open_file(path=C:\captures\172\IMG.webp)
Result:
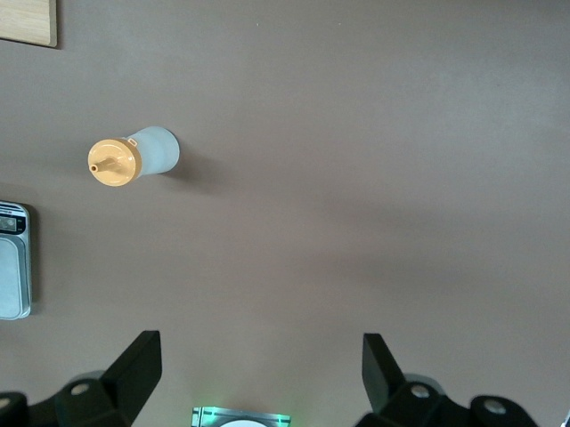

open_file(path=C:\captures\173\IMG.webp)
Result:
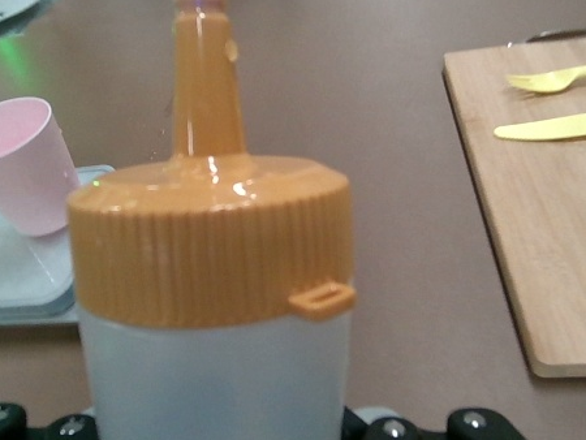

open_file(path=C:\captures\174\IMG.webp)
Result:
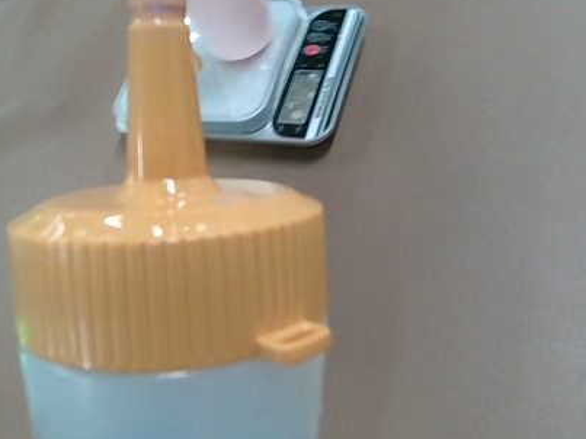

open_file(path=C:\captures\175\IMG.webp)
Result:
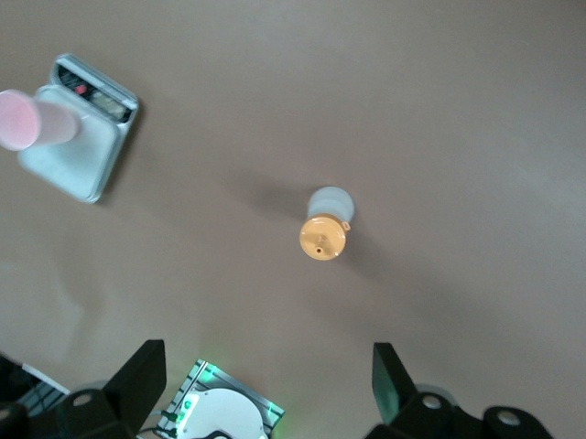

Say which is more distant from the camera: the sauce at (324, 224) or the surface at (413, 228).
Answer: the surface at (413, 228)
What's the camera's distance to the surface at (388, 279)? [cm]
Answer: I'd estimate 57.4 cm.
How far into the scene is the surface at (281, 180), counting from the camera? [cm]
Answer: Estimated at 56.1 cm.
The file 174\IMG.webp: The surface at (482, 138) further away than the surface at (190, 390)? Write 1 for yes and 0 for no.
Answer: 1
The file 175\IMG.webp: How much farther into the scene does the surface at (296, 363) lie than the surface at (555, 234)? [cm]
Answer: Roughly 12.9 cm farther from the camera.
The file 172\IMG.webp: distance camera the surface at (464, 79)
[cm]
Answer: Close to 52.3 cm.
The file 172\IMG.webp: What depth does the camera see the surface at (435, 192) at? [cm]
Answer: It's 57.1 cm away.
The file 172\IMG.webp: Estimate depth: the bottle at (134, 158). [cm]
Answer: It's about 38.3 cm away.
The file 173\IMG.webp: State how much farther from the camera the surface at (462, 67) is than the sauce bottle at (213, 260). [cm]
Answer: Estimated 39.7 cm.
